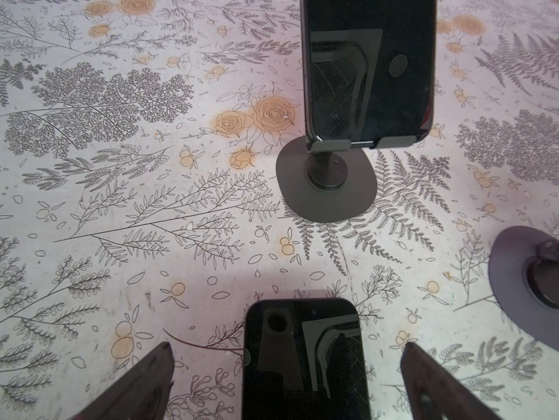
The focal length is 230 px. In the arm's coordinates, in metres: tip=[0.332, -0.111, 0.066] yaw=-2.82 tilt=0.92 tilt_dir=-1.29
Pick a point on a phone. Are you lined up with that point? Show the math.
Phone: pixel (304, 371)
Going straight down, the gripper lands at: (286, 347)
Offset right in the image ≈ 0.011 m
Offset up in the image ≈ -0.011 m
Image right, in the arm's axes = (cos(yaw), sin(yaw)) = (cos(-2.82), sin(-2.82)) = (-0.949, -0.316)
Image up, in the arm's axes = (-sin(yaw), cos(yaw)) = (0.316, -0.949)
Move = offset right × image right + offset up × image up = 0.011 × (-0.949, -0.316) + (-0.011) × (0.316, -0.949) = (-0.014, 0.007) m
New position = tip + move = (0.332, -0.111) + (-0.014, 0.007) = (0.318, -0.104) m
Length of the move = √((-0.014)² + 0.007²) = 0.016 m
Lined up (within 0.02 m)? 0.016 < 0.02, so yes
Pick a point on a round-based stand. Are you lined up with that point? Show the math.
Round-based stand: pixel (327, 184)
Going straight down, the gripper lands at: (286, 347)
Offset right in the image ≈ 0.031 m
Offset up in the image ≈ 0.106 m
Image right, in the arm's axes = (cos(yaw), sin(yaw)) = (cos(-2.82), sin(-2.82)) = (-0.949, -0.316)
Image up, in the arm's axes = (-sin(yaw), cos(yaw)) = (0.316, -0.949)
Move = offset right × image right + offset up × image up = 0.031 × (-0.949, -0.316) + 0.106 × (0.316, -0.949) = (0.004, -0.110) m
New position = tip + move = (0.332, -0.111) + (0.004, -0.110) = (0.336, -0.221) m
Length of the move = √(0.004² + (-0.110)²) = 0.110 m
Lined up (within 0.02 m)? 0.110 ≥ 0.02, so no
